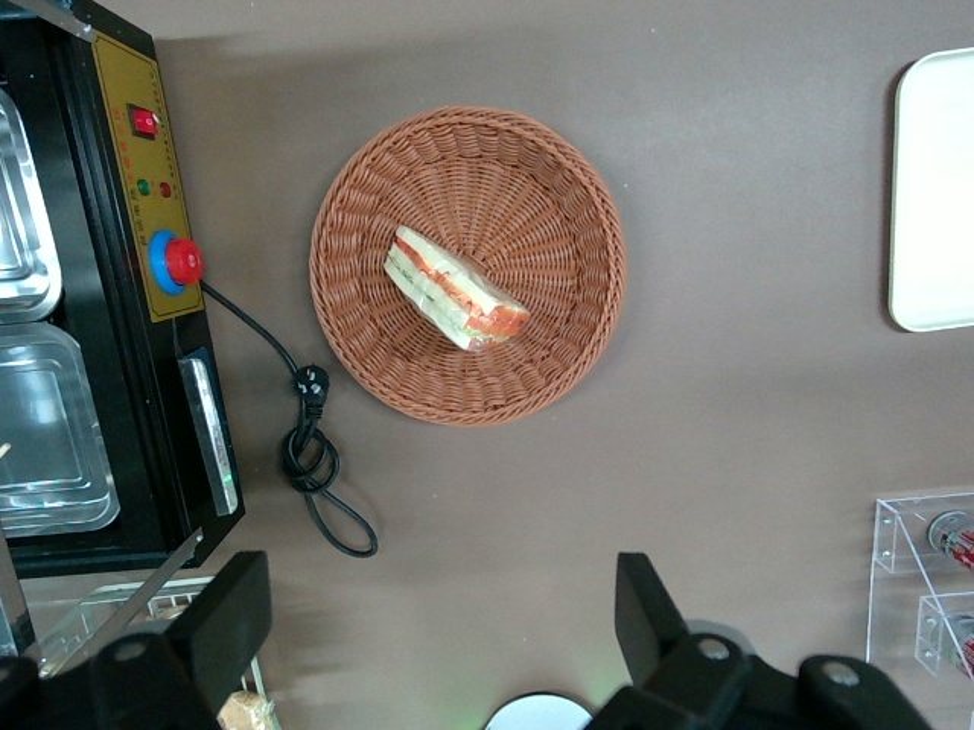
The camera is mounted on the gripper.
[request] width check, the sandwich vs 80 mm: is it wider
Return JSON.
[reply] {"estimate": false}
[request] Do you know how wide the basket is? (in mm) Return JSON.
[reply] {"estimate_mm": 289}
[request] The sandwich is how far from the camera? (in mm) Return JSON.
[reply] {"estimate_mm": 500}
